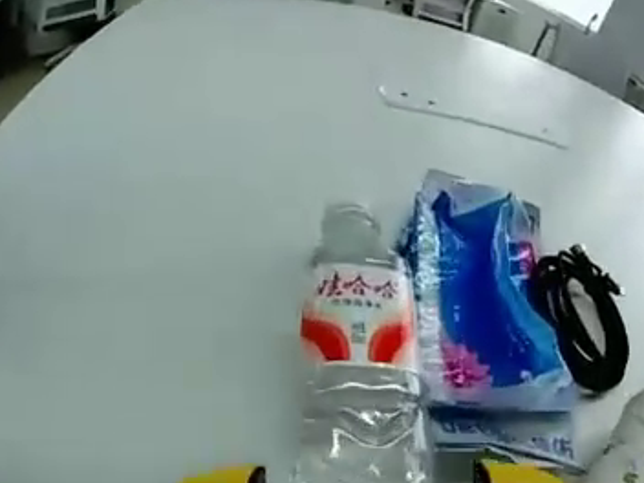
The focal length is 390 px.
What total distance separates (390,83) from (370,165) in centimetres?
20.9

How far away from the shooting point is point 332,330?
0.142 m

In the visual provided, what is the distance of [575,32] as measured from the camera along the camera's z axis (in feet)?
3.746

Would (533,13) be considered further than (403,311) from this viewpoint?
Yes

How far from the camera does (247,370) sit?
0.178 m

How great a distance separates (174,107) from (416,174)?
238 mm

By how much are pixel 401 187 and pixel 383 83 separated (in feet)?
0.730

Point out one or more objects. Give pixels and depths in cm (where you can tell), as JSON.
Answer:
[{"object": "blue tissue pack", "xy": [482, 302], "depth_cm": 18.8}, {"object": "white table", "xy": [139, 193], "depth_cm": 25.4}, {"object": "coiled black cable", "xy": [580, 315]}, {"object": "clear water bottle", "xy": [359, 394]}]

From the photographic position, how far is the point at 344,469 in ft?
0.396

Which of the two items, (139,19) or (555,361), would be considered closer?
(555,361)

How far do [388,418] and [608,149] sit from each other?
2.217 feet

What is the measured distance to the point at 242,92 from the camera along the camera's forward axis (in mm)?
381

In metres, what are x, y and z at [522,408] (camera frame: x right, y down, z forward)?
(0.098, 0.081, 0.158)

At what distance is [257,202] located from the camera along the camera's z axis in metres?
0.263

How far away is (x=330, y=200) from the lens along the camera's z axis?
276mm

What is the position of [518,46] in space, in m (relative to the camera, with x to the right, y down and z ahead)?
(1.776, -1.950, 3.017)

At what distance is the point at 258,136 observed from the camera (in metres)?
0.322
